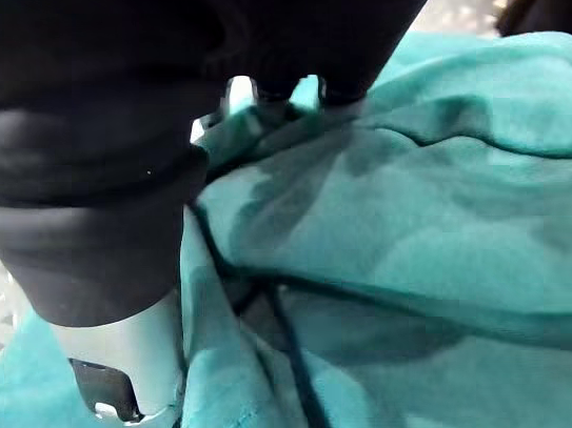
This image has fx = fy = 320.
- Let me know the depth of the point at <564, 237>. Give it in centimeters.
- 8.7 cm
- Could you check if the point at <236, 48> is closer to the camera than 4 cm? (Y/N)
- N
- Which is farther from the spot the photo was taken from, the point at <498, 404> or the point at <142, 21>?
- the point at <498, 404>
- i need the depth for the point at <112, 1>
Give it in centimeters.
- 4.0 cm
- I'm checking: the point at <161, 282> further than 4 cm from the camera? (Y/N)
- Y
- Along the viewing direction, how far away is the point at <450, 137> (centimeters)?
- 10.9 cm
